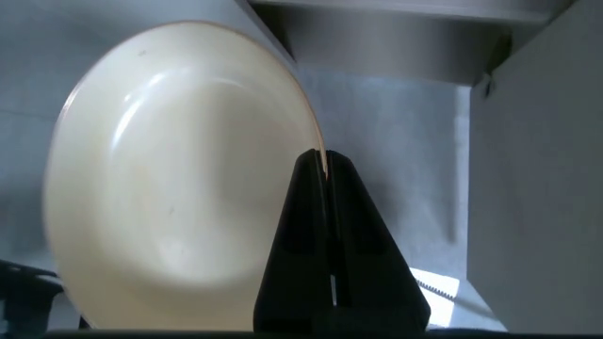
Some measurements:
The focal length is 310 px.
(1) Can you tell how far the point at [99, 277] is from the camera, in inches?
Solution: Approximately 6.0 inches.
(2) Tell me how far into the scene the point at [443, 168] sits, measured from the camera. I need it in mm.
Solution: Estimated at 730 millimetres.
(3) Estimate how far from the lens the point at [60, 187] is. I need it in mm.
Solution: The point at [60, 187] sits about 149 millimetres away.
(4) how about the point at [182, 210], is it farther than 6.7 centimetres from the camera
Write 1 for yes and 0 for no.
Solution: 1
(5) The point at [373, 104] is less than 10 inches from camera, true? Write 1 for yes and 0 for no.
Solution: 0
